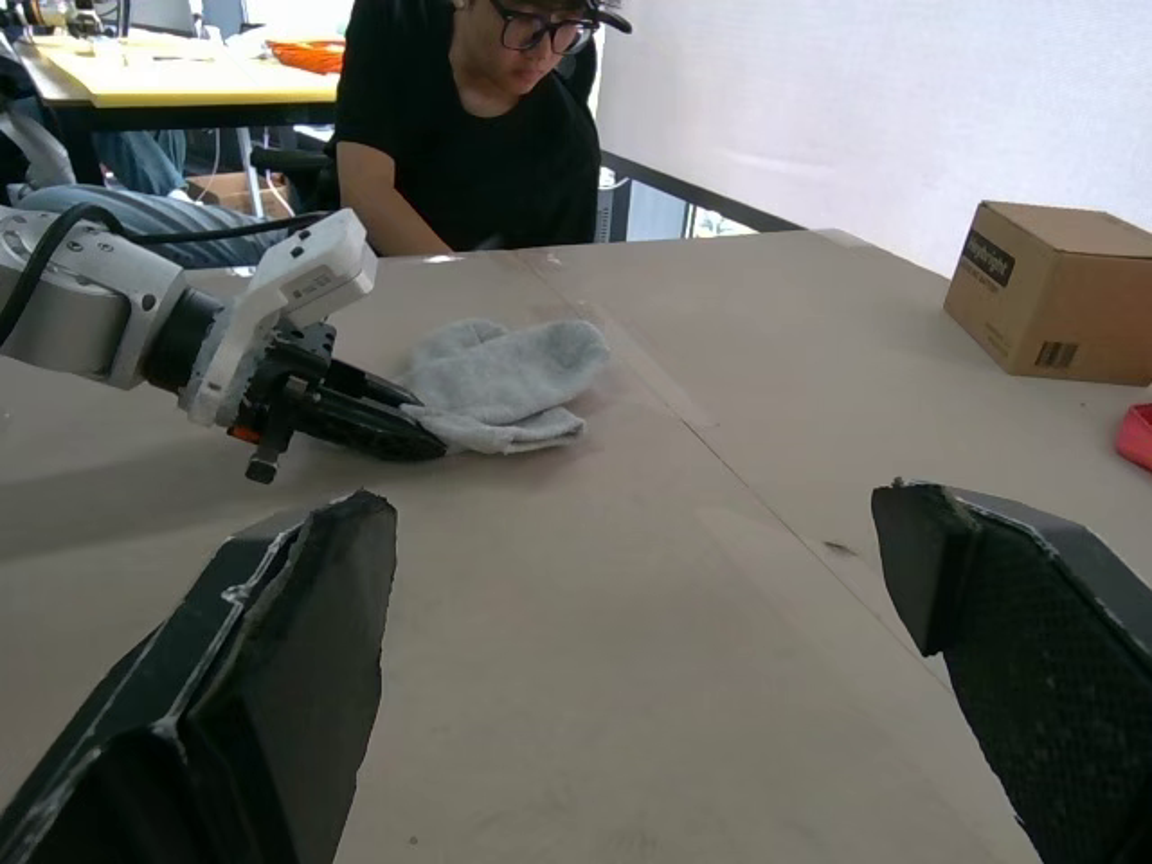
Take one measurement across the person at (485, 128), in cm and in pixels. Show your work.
Physical size ~ 32.7 cm
Opposite edges: (335, 128), (596, 128)
Size in the image = 596 - 335 = 261 px
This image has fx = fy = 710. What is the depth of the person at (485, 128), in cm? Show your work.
Depth = focal length * physical size / size in the image = 710 * 32.7 / 261 = 89.0 cm
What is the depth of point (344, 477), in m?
0.344
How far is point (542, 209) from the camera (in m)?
0.895
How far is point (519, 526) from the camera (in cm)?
31.9
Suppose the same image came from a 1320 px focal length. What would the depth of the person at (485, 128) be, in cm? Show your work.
Depth = focal length * physical size / size in the image = 1320 * 32.7 / 261 = 165.4 cm
